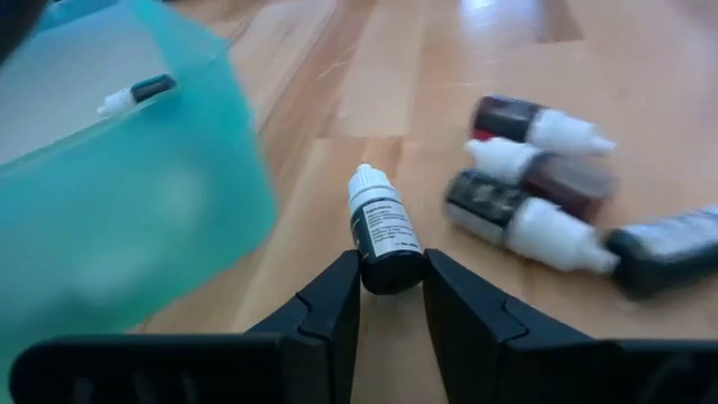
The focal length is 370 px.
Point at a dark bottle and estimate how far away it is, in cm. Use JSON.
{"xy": [393, 263], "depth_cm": 9.7}
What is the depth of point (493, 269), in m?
0.11
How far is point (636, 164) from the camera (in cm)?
12.9
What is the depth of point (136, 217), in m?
0.10
